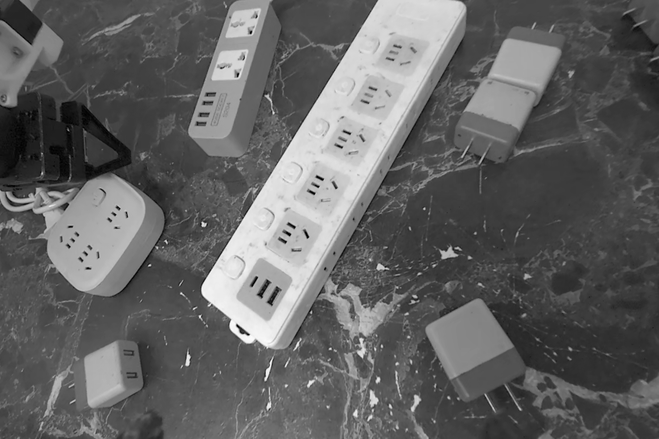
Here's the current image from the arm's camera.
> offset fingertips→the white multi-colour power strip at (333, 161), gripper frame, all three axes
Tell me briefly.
That's 0.6 in right, 0.4 in up and 8.2 in forward.
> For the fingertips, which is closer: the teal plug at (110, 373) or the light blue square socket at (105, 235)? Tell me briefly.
Nearer: the teal plug
